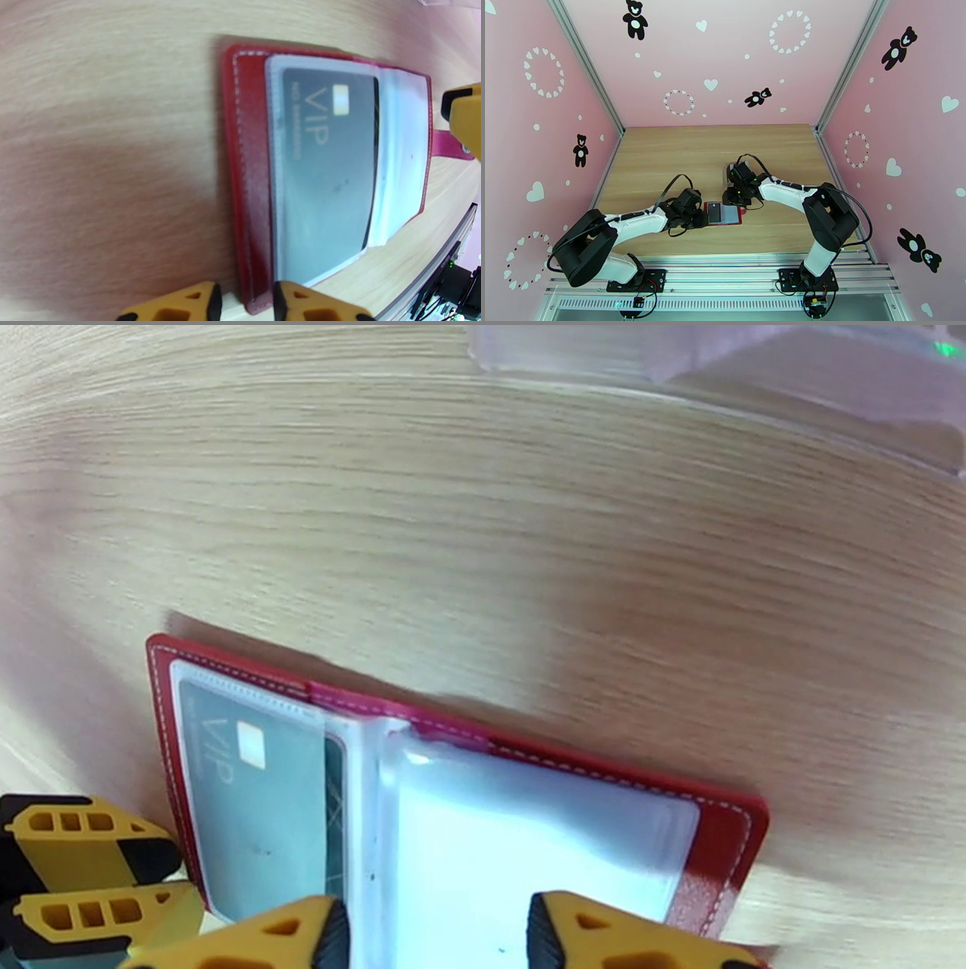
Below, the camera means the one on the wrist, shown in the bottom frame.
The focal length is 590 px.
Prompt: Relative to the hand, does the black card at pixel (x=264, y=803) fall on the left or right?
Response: left

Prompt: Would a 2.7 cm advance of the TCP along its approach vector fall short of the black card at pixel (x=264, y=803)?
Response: Yes

